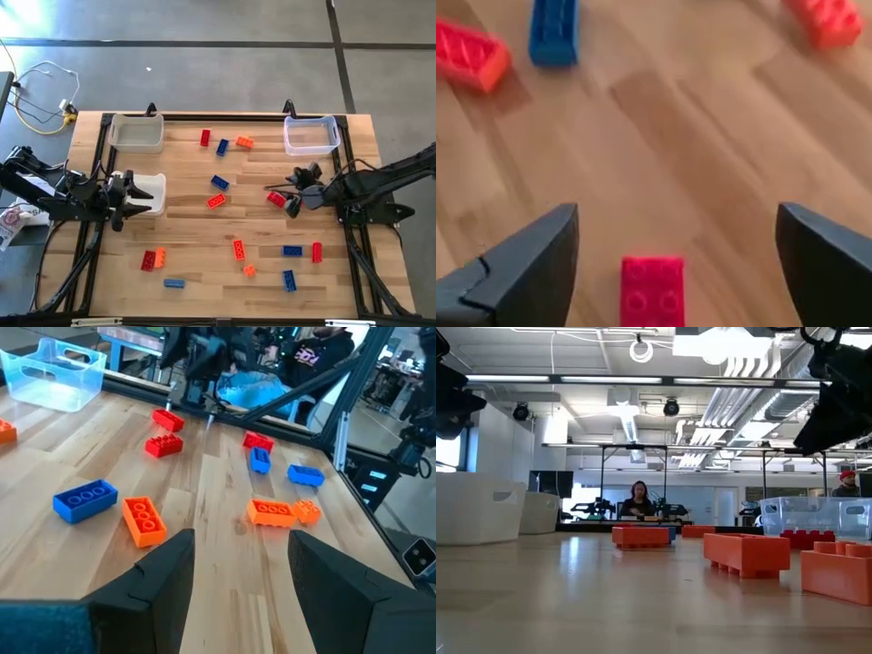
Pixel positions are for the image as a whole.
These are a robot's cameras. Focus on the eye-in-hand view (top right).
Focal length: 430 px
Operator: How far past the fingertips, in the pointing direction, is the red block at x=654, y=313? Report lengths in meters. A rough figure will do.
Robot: Around 0.07 m forward.
